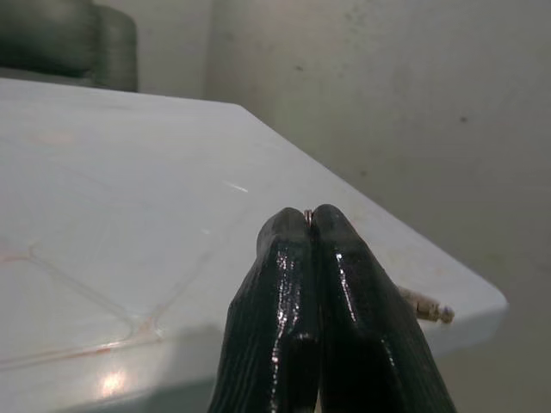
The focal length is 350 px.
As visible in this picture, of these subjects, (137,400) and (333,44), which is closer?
(137,400)

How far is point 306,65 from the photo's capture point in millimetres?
1004

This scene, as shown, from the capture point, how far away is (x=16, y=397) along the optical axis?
0.158 metres

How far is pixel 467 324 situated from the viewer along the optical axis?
29.0 cm

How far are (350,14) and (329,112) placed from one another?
24.0 centimetres

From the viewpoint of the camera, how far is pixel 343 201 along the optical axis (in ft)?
1.506

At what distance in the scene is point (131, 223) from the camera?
30.6 cm

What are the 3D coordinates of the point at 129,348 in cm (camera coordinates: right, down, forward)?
(-8.0, 8.1, 19.2)

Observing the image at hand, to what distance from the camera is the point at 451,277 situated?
337 mm

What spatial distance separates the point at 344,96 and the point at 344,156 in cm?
14.9

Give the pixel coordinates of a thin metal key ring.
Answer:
(308,212)

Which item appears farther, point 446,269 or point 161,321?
point 446,269

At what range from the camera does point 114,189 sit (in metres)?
0.357

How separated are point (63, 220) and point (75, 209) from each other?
0.021 meters

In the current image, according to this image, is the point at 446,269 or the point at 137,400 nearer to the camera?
the point at 137,400

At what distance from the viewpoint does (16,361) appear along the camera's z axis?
173 mm

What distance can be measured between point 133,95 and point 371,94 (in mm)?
553

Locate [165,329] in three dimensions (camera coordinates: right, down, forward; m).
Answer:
(-0.065, 0.076, 0.209)
